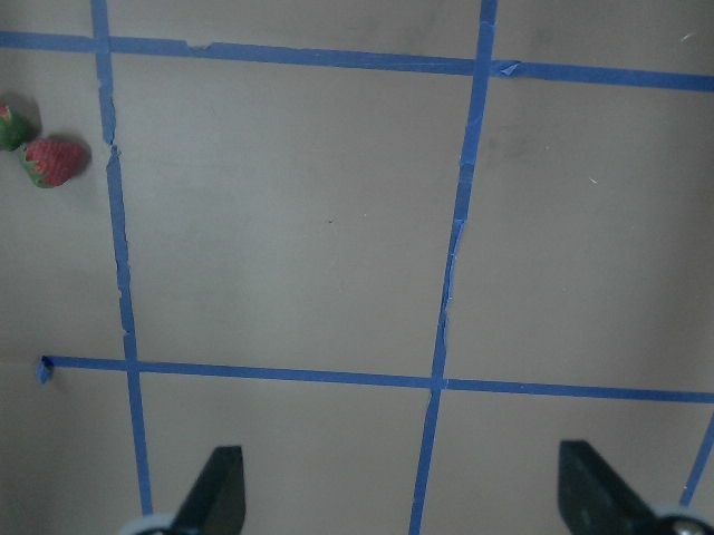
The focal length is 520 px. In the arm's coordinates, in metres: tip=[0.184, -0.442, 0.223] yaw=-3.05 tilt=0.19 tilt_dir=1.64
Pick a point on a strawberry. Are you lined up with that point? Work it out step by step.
Strawberry: pixel (50, 162)
Where the gripper would land: (378, 256)
Gap right in the picture ≈ -0.211 m
Gap up in the picture ≈ 0.078 m
Picture right, in the arm's axes = (cos(yaw), sin(yaw)) = (cos(-3.05), sin(-3.05)) = (-0.996, -0.091)
Picture up, in the arm's axes = (-sin(yaw), cos(yaw)) = (0.091, -0.996)
Move = gap right · picture right + gap up · picture up = -0.211 · (-0.996, -0.091) + 0.078 · (0.091, -0.996) = (0.217, -0.058) m
Goal = tip + move = (0.184, -0.442) + (0.217, -0.058) = (0.401, -0.500) m
Length of the move = √(0.217² + (-0.058)²) = 0.225 m
Lined up (within 0.02 m)? 0.225 ≥ 0.02, so no
